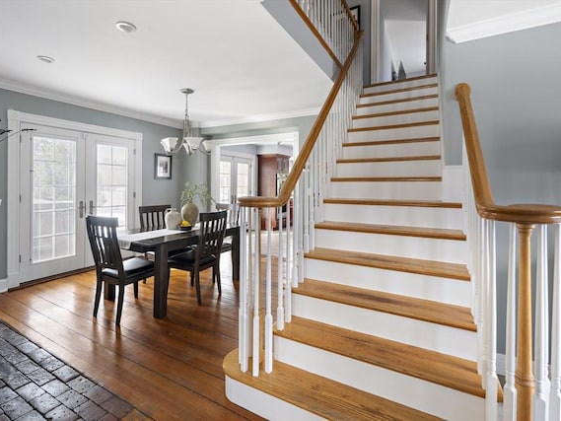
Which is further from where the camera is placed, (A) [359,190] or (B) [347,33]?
(B) [347,33]

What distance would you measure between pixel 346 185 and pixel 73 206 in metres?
3.83

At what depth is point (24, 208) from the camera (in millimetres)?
3915

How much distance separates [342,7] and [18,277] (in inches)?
198

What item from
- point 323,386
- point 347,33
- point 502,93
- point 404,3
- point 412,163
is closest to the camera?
point 323,386

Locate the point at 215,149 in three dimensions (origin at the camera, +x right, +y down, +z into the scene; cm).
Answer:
(-126, -119, 621)

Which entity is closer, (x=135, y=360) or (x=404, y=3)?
(x=135, y=360)

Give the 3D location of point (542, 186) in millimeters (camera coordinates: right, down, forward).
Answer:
(1725, -156, 2121)

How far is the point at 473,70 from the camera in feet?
7.52

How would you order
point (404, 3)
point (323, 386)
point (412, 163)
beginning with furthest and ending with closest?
1. point (404, 3)
2. point (412, 163)
3. point (323, 386)

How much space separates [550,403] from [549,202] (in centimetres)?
154

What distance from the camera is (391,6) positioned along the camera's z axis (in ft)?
16.9

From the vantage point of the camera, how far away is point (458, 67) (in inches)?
92.2

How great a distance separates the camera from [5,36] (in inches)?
103

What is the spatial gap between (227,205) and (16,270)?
2.75 metres

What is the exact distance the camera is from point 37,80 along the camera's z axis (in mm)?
3653

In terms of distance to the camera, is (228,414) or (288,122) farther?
(288,122)

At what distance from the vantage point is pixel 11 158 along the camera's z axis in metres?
3.75

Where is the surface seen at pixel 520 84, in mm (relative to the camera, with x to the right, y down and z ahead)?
(1602, -844, 2155)

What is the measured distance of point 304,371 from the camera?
178 centimetres

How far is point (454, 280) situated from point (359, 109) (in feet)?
8.58

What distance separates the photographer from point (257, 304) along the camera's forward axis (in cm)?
175

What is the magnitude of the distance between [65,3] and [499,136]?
3084mm
